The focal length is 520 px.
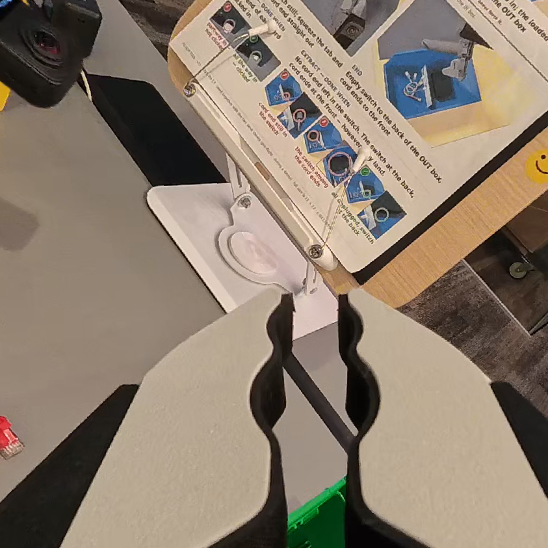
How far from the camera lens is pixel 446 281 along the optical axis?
8.363 feet

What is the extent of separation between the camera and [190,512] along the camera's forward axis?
0.07 meters

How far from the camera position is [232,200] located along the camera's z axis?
2.190 ft

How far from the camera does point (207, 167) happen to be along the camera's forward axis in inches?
27.41

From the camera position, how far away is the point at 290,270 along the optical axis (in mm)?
632

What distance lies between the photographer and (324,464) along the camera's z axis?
1.536 feet
